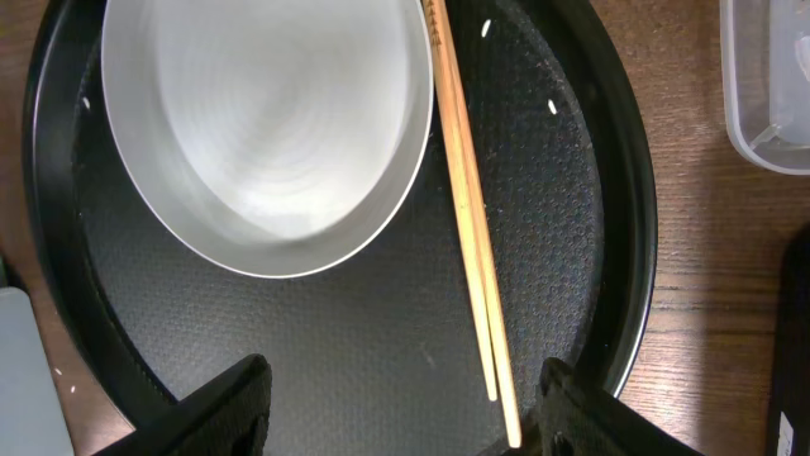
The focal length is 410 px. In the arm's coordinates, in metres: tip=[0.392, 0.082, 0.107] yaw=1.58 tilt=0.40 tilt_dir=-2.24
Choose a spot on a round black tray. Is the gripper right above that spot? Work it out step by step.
Round black tray: at (361, 333)
Spot straight below the gripper: (470, 265)
Error right in the image ≈ -0.060 m
Error up in the image ≈ -0.047 m
Image right, in the arm's axes = (cos(yaw), sin(yaw)) = (cos(1.58), sin(1.58)) = (-0.009, 1.000)
Image up, in the arm's axes = (-sin(yaw), cos(yaw)) = (-1.000, -0.009)
Move = error right × image right + error up × image up = -0.060 × (-0.009, 1.000) + (-0.047) × (-1.000, -0.009) = (0.048, -0.060) m
Goal = tip + move = (0.392, 0.082) + (0.048, -0.060) = (0.440, 0.022) m
Length of the move = √(0.048² + (-0.060)²) = 0.077 m
Lined up (within 0.02 m)? 0.077 ≥ 0.02, so no
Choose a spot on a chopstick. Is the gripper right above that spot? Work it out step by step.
Chopstick: at (468, 198)
Spot straight below the gripper: (470, 265)
Error right in the image ≈ -0.002 m
Error up in the image ≈ 0.032 m
Image right, in the arm's axes = (cos(yaw), sin(yaw)) = (cos(1.58), sin(1.58)) = (-0.009, 1.000)
Image up, in the arm's axes = (-sin(yaw), cos(yaw)) = (-1.000, -0.009)
Move = error right × image right + error up × image up = -0.002 × (-0.009, 1.000) + 0.032 × (-1.000, -0.009) = (-0.032, -0.002) m
Goal = tip + move = (0.392, 0.082) + (-0.032, -0.002) = (0.360, 0.080) m
Length of the move = √((-0.032)² + (-0.002)²) = 0.032 m
Lined up (within 0.02 m)? 0.032 ≥ 0.02, so no
